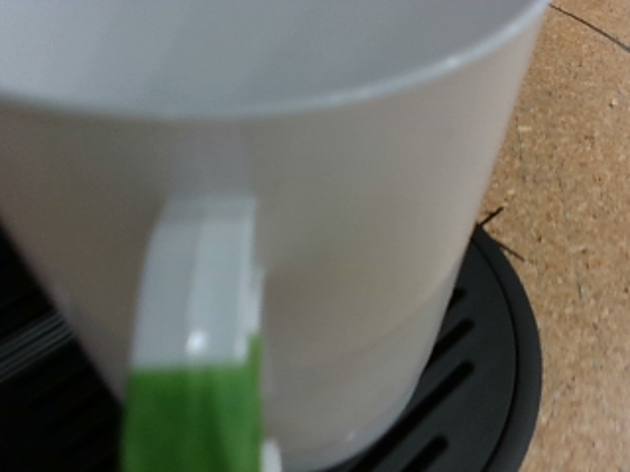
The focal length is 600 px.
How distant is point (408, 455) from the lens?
110mm

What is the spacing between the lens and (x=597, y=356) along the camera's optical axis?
0.158m

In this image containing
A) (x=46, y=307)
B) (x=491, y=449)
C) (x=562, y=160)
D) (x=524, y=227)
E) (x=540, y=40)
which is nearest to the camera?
(x=491, y=449)

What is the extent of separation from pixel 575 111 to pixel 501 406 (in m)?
0.152

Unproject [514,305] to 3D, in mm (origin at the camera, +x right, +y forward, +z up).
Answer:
(41, 132, -15)

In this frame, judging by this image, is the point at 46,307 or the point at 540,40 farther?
the point at 540,40

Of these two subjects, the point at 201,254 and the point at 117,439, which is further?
the point at 117,439

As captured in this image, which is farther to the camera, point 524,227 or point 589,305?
point 524,227

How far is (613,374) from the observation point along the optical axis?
155mm

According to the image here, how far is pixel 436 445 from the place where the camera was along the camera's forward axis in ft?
0.370

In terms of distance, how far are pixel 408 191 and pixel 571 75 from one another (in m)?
0.221

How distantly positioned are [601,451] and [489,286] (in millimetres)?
48

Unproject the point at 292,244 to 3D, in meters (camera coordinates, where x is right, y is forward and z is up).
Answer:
(-0.003, 0.055, -0.001)

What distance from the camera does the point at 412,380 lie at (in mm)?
108

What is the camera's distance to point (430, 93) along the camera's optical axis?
1.84 inches

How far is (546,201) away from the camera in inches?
7.76

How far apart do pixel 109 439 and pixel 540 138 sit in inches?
6.89

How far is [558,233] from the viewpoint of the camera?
0.188 metres

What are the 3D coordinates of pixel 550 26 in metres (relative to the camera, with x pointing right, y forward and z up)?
(0.101, 0.273, 0.094)

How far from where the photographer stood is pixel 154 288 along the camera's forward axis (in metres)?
0.042

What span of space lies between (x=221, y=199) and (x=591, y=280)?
15.4cm

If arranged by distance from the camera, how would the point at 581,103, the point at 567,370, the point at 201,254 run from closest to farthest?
the point at 201,254, the point at 567,370, the point at 581,103

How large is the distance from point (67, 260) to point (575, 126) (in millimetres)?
205
